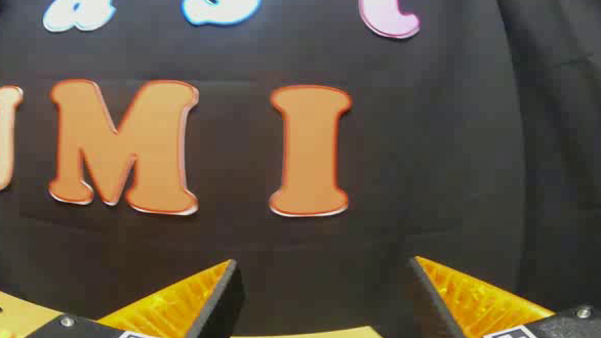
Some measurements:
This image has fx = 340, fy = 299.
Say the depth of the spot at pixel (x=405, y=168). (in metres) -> 0.692 m
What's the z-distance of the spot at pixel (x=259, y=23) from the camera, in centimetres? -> 63.2 cm
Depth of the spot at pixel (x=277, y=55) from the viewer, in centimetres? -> 64.3 cm
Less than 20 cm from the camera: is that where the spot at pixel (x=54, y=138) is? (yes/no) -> no
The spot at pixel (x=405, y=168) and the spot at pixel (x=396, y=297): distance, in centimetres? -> 35.6 cm
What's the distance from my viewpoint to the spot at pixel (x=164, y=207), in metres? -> 0.638 m
